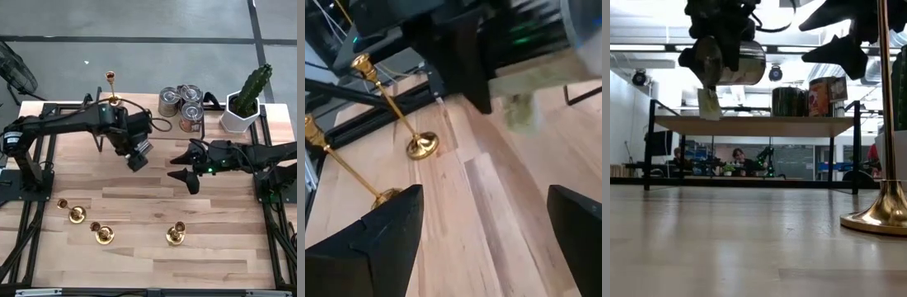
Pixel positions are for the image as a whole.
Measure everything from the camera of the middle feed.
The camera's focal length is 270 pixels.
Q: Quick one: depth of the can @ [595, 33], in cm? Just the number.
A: 14.2
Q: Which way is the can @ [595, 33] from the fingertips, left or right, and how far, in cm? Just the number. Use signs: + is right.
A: 5.9
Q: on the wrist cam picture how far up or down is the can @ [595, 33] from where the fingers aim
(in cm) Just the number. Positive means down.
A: -6.3
